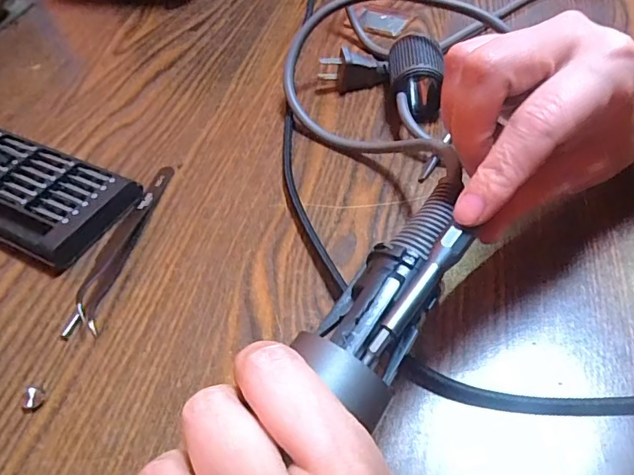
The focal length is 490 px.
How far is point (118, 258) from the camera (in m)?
0.271
